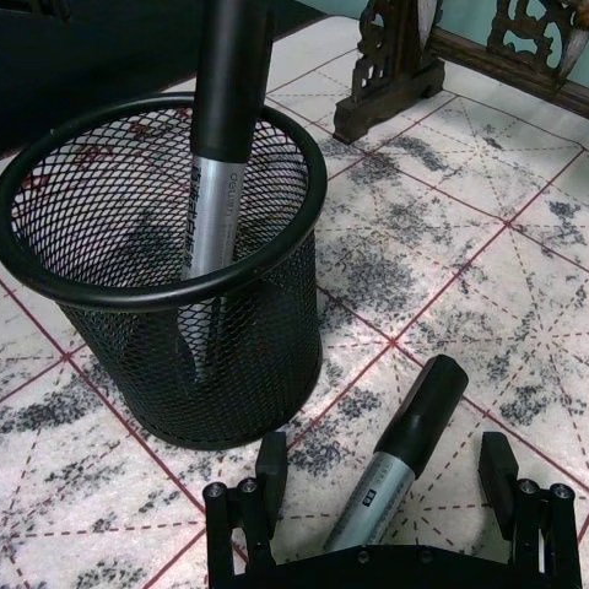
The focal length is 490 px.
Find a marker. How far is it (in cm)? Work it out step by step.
Pixel: (406, 444)
Endpoints: (376, 448), (421, 472)
Size in pixels = sqrt((421 - 376)^2 + (472 - 448)^2) = 51 px
Real size: about 1.8 cm
Depth = focal length * real size / size in pixels = 490 * 1.8 / 51 = 17.3 cm
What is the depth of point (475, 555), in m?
0.16
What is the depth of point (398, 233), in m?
0.26
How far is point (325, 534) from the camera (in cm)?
16.6
